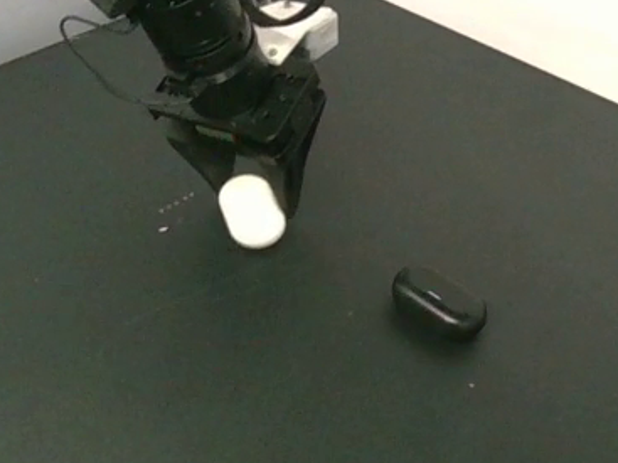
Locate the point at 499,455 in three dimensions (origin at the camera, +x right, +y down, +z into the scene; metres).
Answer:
(0.108, 0.127, 0.404)

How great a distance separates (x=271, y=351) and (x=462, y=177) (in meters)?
0.226

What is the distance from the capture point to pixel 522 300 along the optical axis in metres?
0.489

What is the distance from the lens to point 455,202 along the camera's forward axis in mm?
564

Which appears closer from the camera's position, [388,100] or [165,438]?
[165,438]

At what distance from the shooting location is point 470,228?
0.543 meters

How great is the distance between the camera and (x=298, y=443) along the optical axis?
414 millimetres

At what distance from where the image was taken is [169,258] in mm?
520

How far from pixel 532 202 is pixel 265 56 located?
24.7 centimetres

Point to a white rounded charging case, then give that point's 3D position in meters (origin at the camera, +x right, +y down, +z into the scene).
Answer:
(251, 212), at (-0.037, -0.013, 0.504)

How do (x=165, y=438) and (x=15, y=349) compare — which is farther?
(x=15, y=349)

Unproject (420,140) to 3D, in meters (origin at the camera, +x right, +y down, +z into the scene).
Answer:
(0.097, -0.078, 0.622)

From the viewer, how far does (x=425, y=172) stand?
0.591 metres

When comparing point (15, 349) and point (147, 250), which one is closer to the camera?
point (15, 349)

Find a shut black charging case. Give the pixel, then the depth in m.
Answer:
[436, 302], 0.458 m

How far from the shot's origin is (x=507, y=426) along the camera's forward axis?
41.7 cm

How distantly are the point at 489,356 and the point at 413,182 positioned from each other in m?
0.175

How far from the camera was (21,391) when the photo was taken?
0.443 metres

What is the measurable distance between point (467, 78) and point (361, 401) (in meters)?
0.386
